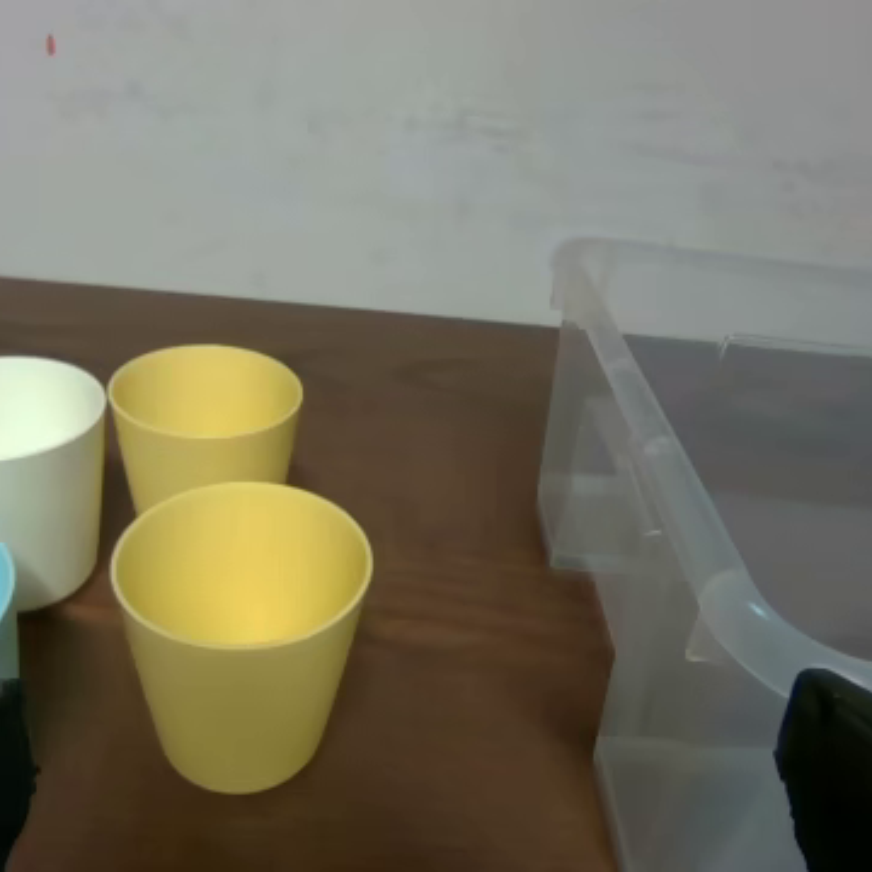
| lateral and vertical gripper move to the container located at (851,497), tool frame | 25.6cm to the right; 14.9cm down |
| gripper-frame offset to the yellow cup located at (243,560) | 5.1cm to the left; 8.6cm down; 15.5cm forward |
